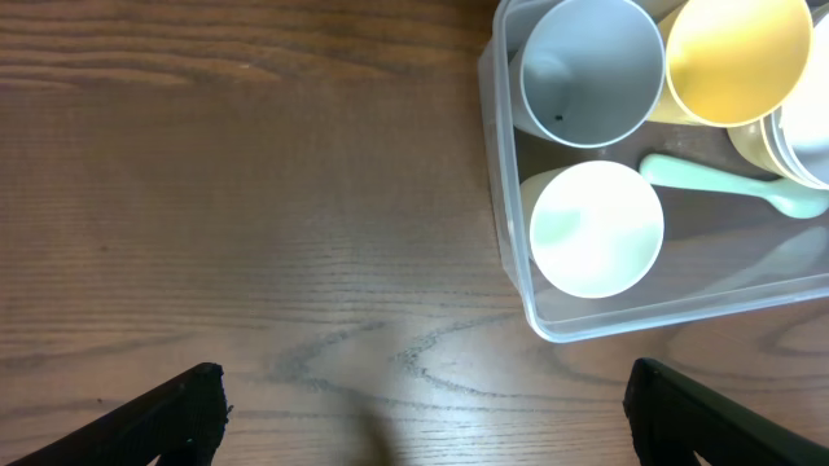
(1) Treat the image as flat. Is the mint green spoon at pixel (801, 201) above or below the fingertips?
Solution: In the image, the mint green spoon at pixel (801, 201) is above the fingertips.
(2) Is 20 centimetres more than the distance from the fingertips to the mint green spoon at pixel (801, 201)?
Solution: no
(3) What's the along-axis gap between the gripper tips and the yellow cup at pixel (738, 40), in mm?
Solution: That'd be 188 millimetres.
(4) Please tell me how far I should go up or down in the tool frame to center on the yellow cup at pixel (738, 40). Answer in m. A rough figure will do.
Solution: The TCP, moving up or down in gripper coordinates to center on the yellow cup at pixel (738, 40), needs to go 0.07 metres up.
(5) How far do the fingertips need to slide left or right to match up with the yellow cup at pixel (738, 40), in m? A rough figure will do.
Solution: That's 0.18 metres right.
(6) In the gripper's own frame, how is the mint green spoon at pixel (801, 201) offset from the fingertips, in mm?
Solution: Shift 289 millimetres right, 44 millimetres down and 223 millimetres forward.
